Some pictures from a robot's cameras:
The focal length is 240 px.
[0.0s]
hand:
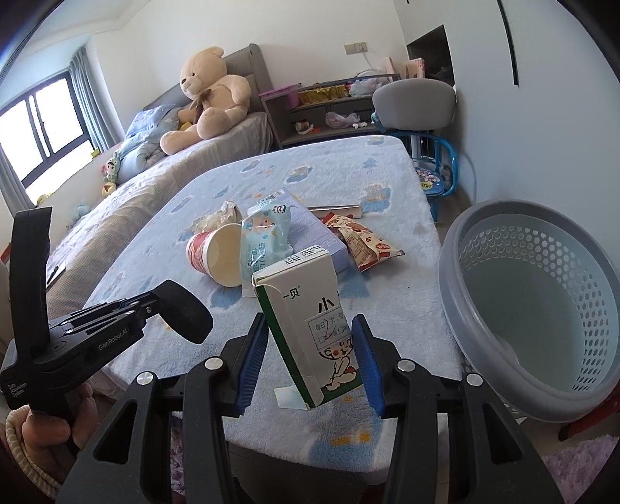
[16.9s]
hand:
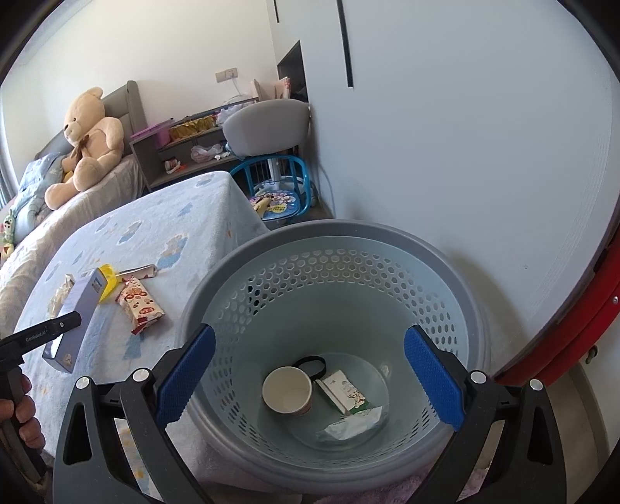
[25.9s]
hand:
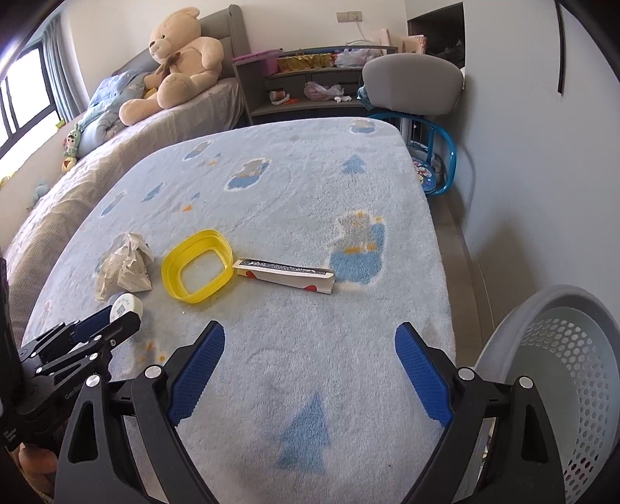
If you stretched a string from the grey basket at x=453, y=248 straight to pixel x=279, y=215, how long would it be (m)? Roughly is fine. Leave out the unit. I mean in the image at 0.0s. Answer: 0.17
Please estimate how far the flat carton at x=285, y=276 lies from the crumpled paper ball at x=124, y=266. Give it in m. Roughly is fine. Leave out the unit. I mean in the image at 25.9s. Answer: 0.17
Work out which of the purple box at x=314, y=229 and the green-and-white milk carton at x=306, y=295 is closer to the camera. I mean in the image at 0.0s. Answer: green-and-white milk carton
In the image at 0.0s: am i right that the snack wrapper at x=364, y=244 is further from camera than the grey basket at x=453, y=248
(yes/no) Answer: Yes
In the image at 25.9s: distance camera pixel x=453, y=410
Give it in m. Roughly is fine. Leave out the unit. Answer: 0.06
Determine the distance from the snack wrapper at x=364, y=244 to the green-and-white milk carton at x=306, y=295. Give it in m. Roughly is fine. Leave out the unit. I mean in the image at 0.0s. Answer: 0.14
